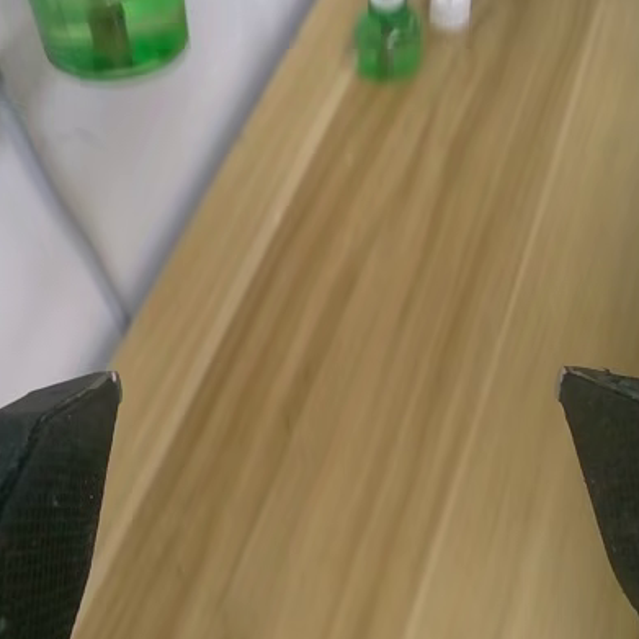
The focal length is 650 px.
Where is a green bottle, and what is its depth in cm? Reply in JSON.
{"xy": [110, 10], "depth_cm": 16.8}
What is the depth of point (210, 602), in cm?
30.3
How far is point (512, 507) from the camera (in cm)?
30.1
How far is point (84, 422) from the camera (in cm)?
8.6
